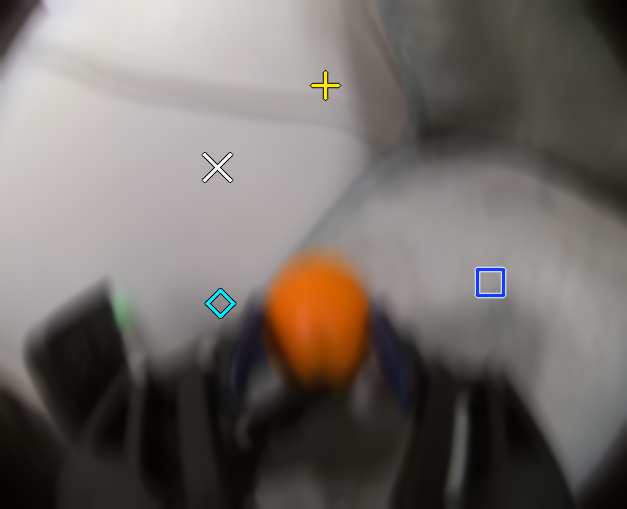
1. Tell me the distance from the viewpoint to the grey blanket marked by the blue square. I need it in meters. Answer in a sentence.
The distance from the camera to the grey blanket marked by the blue square comes out to 0.120 m.
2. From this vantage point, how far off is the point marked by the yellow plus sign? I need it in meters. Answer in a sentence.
The point marked by the yellow plus sign appears at a camera distance of 0.158 m.
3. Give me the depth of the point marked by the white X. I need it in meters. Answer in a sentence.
The distance from the camera to the point marked by the white X is 0.153 m.
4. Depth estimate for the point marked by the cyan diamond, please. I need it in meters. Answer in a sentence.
The depth of the point marked by the cyan diamond is 0.201 m.
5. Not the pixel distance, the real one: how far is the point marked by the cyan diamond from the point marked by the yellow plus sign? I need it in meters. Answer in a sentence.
The distance of the point marked by the cyan diamond from the point marked by the yellow plus sign is about 0.204 m.
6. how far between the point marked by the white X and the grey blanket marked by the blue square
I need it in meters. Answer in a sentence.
The real-world distance between the point marked by the white X and the grey blanket marked by the blue square is approximately 0.196 m.
